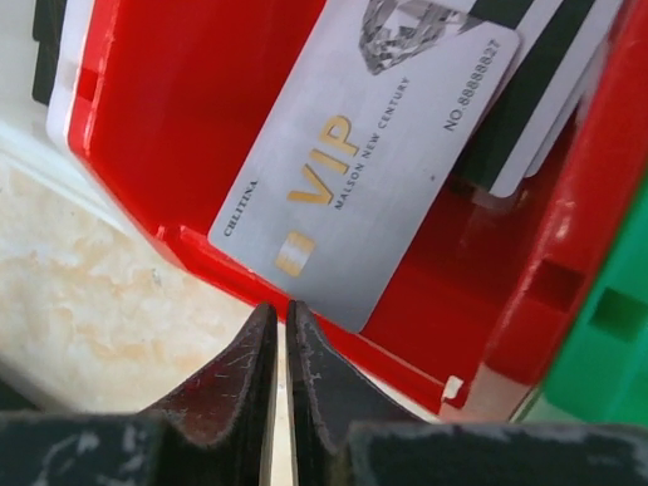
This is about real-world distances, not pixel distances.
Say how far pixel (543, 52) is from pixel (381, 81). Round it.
4 cm
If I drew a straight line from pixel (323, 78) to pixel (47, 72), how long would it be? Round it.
13 cm
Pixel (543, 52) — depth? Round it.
13 cm
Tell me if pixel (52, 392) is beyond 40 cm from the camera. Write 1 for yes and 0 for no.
0
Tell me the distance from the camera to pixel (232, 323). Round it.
22 cm
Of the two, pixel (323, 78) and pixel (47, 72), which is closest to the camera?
Pixel (323, 78)
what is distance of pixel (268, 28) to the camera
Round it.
16 cm
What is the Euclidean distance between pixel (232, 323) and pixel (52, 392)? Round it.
13 cm
